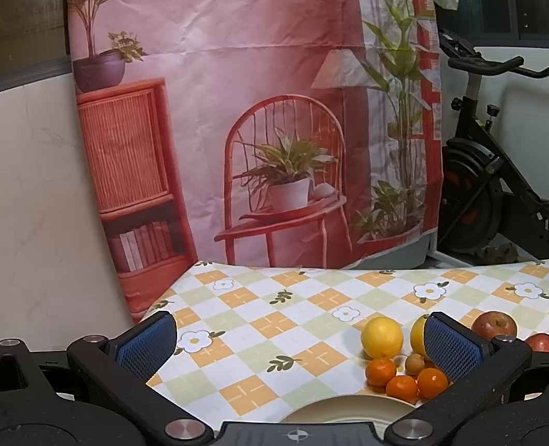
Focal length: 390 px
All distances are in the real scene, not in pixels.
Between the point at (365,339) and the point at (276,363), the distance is 0.123m.
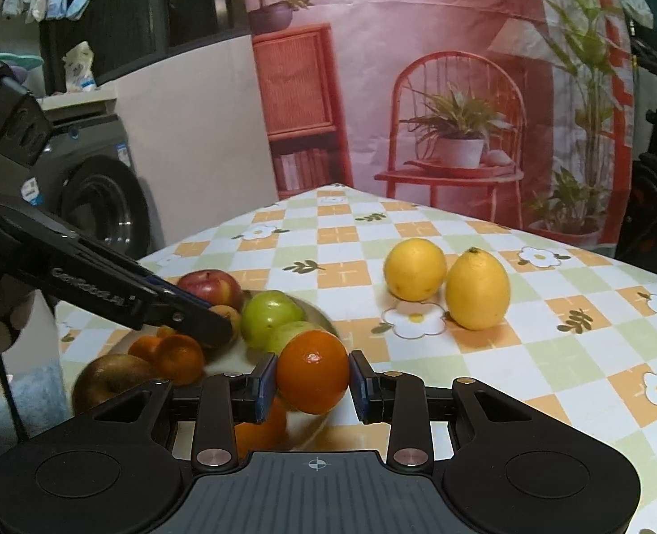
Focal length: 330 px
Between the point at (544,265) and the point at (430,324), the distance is 0.184m.
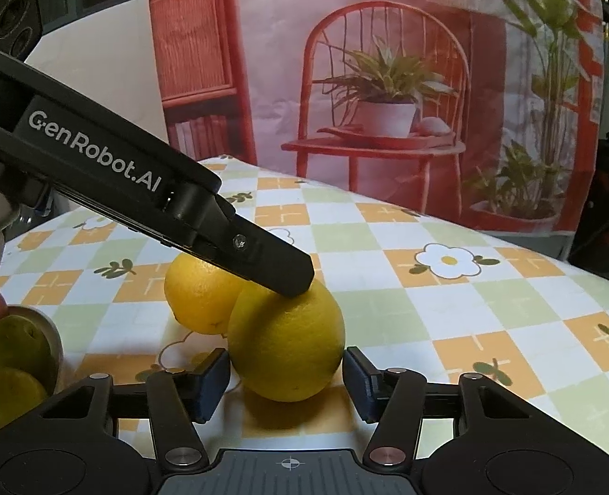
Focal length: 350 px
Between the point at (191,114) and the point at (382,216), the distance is 0.576m.
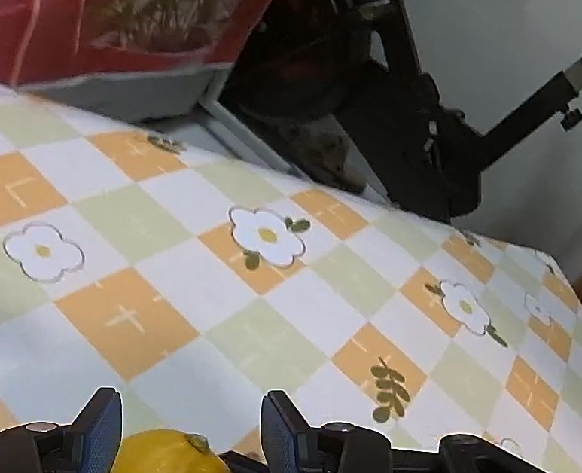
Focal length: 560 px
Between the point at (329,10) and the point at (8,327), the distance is 1.138m.
